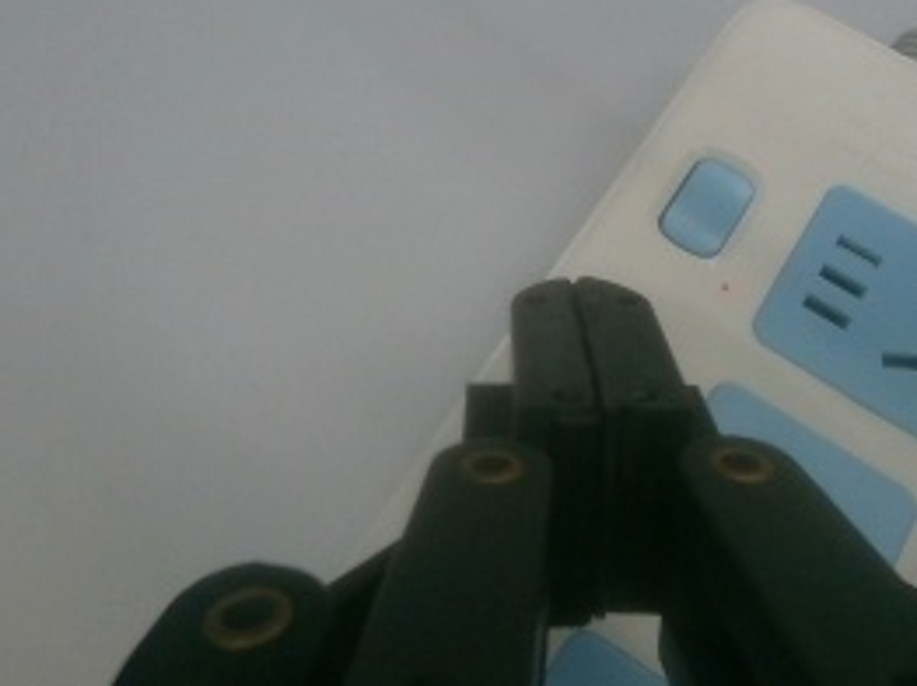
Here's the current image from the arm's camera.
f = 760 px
- I need the width of the blue switch. No need to be exact.
- 1 centimeter
- Kindly provide the distance between the power strip located at (x=834, y=306) and the blue switch located at (x=708, y=204). No need to be exact.
- 3 centimeters
- What's the distance from my viewpoint to the blue switch? No need to be exact.
- 13 centimeters
